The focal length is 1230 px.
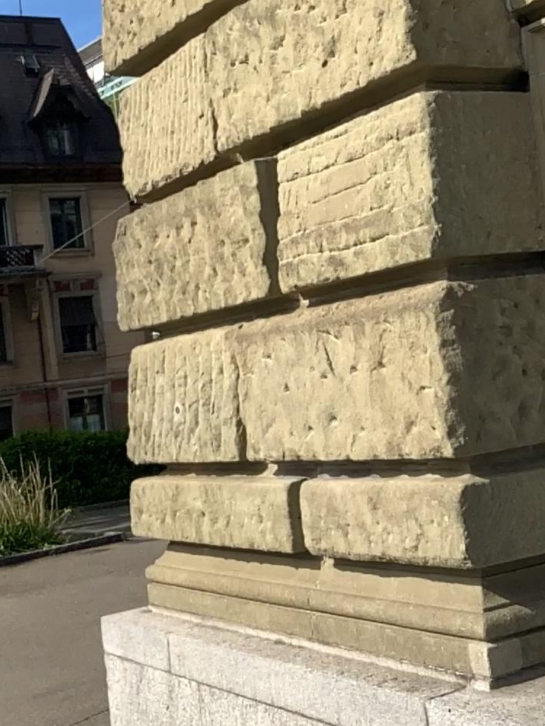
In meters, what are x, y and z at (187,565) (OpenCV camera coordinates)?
(-0.30, 0.71, 4.44)

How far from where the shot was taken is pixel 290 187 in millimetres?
3646

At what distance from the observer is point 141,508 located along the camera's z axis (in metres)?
4.69

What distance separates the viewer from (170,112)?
4.26m

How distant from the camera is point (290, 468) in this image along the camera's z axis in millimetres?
3726

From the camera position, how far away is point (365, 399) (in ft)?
11.0

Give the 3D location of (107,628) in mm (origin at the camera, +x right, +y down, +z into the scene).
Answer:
(-598, 958, 4593)

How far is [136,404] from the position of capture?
468cm

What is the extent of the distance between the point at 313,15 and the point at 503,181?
0.76 metres

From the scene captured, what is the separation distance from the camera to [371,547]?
11.1ft

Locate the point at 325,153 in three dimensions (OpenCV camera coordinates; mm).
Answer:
(152, -604, 3493)

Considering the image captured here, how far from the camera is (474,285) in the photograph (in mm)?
3159

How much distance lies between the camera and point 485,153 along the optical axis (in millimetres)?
3204
